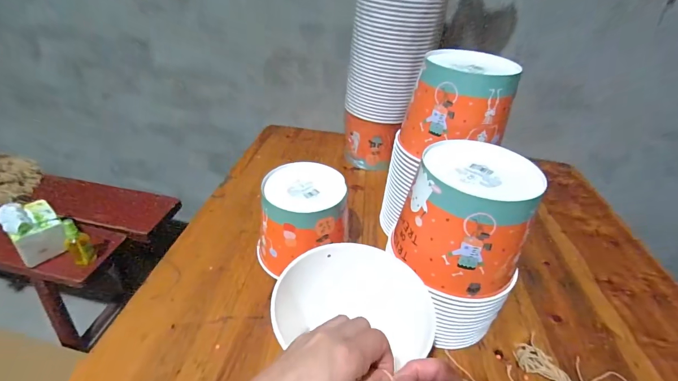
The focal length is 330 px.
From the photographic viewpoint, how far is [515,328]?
0.484 m

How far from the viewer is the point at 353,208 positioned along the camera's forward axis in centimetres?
68.6

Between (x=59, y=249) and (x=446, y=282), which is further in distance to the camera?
(x=59, y=249)

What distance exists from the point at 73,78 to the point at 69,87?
0.048m

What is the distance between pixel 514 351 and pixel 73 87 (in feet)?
4.622

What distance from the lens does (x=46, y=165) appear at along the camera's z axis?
1.248 meters

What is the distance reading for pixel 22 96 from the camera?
1112mm

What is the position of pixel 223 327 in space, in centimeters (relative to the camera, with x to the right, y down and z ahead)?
(-16.2, 19.1, 45.3)

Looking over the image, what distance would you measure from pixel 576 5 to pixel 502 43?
0.518 ft

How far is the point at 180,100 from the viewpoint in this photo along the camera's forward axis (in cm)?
101.7

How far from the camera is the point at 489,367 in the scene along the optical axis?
437mm

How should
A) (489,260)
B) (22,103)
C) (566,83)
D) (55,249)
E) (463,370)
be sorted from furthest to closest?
(22,103) > (566,83) > (55,249) > (463,370) > (489,260)

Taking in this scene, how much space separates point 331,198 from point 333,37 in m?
0.516

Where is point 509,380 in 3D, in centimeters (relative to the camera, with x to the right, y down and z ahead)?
(21.4, 24.0, 42.4)

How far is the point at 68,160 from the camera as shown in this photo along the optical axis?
1.262 m

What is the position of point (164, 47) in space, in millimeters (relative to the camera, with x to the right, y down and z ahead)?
(-499, -409, 911)

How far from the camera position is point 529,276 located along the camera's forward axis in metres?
0.569

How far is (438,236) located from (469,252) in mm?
36

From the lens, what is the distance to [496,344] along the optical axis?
462mm

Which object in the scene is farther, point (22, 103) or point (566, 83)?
point (22, 103)

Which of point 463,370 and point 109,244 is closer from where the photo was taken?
point 463,370

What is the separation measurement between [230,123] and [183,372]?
758mm

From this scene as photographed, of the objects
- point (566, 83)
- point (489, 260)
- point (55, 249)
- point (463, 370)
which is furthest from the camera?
point (566, 83)
